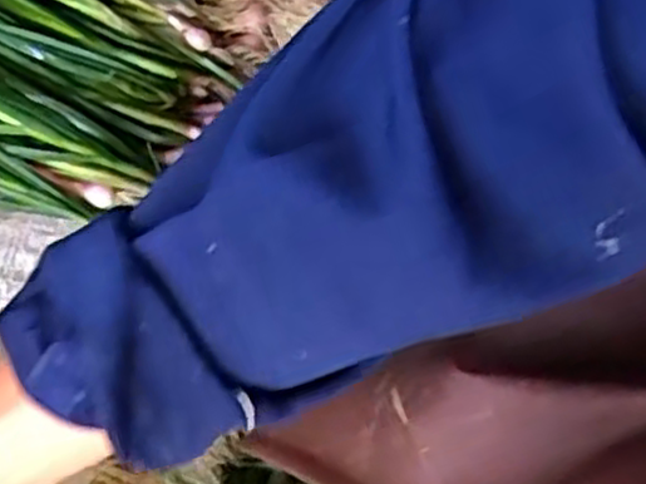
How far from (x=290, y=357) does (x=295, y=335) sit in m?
0.013

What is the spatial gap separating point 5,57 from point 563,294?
38.1 cm

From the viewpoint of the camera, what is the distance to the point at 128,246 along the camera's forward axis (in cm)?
29.1

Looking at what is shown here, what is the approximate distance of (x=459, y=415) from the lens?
327 millimetres

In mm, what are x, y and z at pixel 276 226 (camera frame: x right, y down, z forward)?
(-15, -5, 269)

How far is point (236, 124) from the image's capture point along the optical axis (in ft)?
0.912

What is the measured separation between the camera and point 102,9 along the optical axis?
0.564 m

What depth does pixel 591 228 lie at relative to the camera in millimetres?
286

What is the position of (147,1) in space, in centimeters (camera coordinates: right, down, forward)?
(-11.7, -16.1, 57.7)

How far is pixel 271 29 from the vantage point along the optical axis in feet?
1.938

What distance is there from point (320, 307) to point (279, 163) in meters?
0.046

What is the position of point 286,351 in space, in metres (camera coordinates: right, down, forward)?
(-0.013, 0.035, 0.291)

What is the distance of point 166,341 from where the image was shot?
0.948 feet

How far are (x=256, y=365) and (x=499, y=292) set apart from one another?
8.0 cm

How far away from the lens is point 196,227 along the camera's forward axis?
0.905 ft

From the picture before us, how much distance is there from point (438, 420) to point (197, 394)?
90mm

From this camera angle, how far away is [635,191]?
27.4 cm
